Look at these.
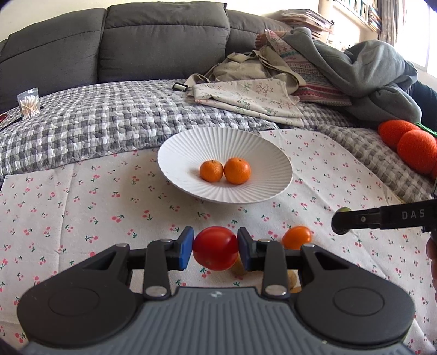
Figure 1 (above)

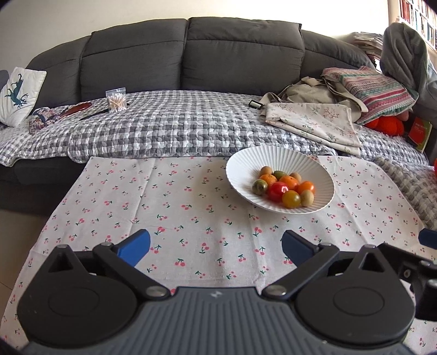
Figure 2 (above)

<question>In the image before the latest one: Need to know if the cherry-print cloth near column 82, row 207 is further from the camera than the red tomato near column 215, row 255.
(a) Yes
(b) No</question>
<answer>(a)</answer>
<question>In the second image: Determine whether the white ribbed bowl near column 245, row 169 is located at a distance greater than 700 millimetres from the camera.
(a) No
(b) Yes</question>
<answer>(a)</answer>
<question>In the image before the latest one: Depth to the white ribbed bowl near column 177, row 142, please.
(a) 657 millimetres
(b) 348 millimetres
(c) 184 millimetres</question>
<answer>(b)</answer>
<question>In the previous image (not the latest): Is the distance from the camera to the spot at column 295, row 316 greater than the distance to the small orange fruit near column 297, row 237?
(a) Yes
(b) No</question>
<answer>(b)</answer>
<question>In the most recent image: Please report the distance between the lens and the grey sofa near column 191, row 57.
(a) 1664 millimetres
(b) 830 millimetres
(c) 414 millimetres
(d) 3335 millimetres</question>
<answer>(b)</answer>
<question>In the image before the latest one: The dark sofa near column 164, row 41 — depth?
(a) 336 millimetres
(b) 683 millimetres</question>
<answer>(b)</answer>
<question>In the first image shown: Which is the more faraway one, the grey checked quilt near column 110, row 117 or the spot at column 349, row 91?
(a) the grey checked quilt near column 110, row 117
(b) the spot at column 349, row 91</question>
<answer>(b)</answer>
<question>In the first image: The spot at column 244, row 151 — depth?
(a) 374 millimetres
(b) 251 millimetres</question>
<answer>(a)</answer>
